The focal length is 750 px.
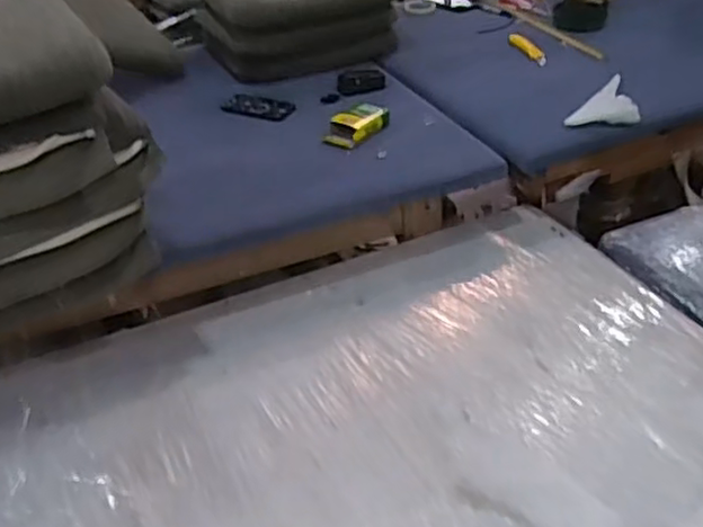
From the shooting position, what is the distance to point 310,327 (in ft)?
4.20

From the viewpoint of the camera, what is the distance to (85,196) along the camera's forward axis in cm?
108.2

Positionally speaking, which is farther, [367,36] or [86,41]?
[367,36]

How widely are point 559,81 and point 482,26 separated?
1.230 feet

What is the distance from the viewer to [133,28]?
1797 mm

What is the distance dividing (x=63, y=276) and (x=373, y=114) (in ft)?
2.38

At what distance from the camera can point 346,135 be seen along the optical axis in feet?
4.94

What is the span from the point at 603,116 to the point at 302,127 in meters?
0.62

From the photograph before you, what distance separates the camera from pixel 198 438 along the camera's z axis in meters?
1.08

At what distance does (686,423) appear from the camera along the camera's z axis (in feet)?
3.40

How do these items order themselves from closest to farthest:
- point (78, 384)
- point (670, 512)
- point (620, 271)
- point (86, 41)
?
point (670, 512) < point (86, 41) < point (78, 384) < point (620, 271)

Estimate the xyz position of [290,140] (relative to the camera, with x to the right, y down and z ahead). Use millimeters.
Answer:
(-131, -263, 1595)

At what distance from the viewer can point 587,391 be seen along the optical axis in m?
1.11

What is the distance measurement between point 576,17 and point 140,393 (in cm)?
150.1

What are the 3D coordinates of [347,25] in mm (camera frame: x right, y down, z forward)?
(-9, -565, 1770)

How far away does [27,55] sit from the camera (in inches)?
38.70

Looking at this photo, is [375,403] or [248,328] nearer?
[375,403]

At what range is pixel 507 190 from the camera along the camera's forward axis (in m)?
1.48

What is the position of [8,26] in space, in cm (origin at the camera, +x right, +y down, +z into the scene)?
(-47.9, -33.1, 104.2)

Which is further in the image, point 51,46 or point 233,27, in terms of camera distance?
point 233,27

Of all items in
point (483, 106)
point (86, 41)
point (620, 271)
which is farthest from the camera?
point (483, 106)

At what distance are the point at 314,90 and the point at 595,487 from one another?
1.11 metres

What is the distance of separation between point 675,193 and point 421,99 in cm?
126.2
